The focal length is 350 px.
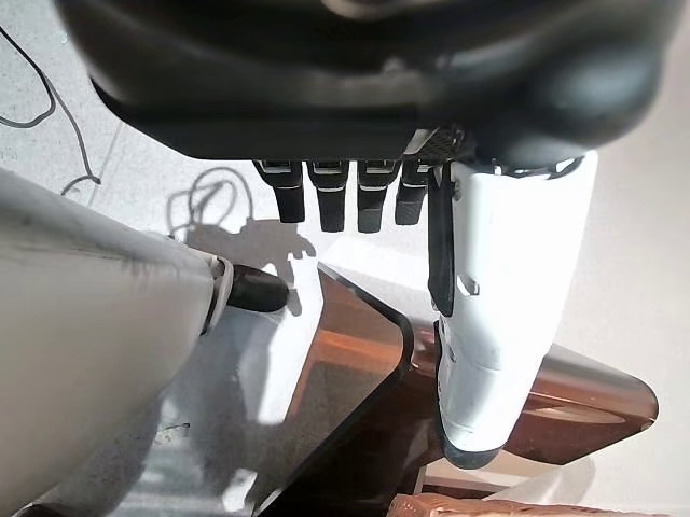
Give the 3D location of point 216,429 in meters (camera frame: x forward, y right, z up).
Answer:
(0.511, -0.205, -0.254)

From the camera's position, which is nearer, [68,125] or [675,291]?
[68,125]

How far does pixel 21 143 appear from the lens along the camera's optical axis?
0.47 m

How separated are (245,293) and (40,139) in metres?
0.35

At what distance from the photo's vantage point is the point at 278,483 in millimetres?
527

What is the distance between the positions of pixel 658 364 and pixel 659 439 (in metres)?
0.17

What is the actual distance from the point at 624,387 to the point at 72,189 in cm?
67.9

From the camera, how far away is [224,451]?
0.51 m

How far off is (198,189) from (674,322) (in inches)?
42.92

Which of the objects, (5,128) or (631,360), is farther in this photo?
(631,360)

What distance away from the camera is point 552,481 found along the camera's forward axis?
2.301ft

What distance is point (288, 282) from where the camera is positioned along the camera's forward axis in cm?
56.9

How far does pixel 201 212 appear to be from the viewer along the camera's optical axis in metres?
0.54

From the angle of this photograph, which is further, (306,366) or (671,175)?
(671,175)

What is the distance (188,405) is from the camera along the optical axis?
0.50 meters

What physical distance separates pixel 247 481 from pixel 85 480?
0.21m

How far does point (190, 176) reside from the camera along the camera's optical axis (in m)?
0.54

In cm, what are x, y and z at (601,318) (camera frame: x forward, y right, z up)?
(77.8, 53.9, -14.0)

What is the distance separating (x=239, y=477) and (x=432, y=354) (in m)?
0.45

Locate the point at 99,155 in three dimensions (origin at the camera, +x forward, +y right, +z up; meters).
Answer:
(0.498, -0.368, 0.142)

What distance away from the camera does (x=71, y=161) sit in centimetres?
48.8
